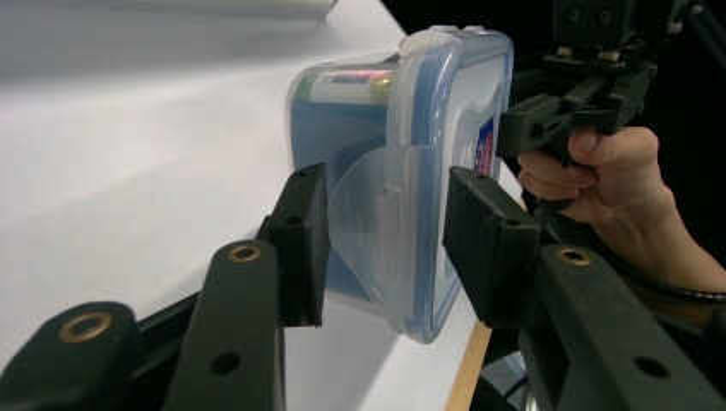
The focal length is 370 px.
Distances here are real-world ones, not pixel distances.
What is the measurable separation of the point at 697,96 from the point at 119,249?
1.270 meters

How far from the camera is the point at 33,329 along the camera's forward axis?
108 mm

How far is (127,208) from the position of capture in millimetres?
142

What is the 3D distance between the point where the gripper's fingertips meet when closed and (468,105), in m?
0.060

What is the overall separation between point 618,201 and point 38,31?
34.2 cm

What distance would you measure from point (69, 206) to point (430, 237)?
0.411 ft

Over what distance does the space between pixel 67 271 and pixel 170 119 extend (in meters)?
0.084

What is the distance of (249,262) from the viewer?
7.3cm

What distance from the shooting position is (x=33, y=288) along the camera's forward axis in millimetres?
112

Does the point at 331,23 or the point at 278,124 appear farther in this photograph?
the point at 331,23

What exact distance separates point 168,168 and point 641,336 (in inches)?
6.67

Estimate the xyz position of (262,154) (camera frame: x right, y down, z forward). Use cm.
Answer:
(-5.5, -2.8, 20.4)

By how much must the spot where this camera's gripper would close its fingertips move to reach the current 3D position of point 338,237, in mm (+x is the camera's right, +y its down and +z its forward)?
(-20, 10, 33)

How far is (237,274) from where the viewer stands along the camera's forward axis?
2.71 inches

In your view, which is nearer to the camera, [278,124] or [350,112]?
[350,112]

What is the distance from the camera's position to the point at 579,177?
0.252 metres

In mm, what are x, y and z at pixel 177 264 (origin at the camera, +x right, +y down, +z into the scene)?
(-72, 23, 144)

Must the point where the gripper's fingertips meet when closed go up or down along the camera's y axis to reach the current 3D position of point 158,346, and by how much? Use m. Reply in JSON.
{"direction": "down", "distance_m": 0.024}

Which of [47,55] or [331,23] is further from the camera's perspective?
[331,23]

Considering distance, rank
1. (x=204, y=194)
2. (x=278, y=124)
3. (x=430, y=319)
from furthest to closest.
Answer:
(x=278, y=124)
(x=204, y=194)
(x=430, y=319)

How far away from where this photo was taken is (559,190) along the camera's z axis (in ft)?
0.877

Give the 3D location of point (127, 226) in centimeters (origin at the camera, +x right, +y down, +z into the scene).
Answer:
(-8.8, 0.8, 13.9)

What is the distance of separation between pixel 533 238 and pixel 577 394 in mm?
31

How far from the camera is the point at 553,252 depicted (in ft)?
0.249

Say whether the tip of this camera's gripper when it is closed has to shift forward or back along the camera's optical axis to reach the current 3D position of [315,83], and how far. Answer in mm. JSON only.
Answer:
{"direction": "forward", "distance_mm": 25}

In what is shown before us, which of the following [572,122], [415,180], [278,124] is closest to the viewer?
[415,180]

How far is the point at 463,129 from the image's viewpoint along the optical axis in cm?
14.2
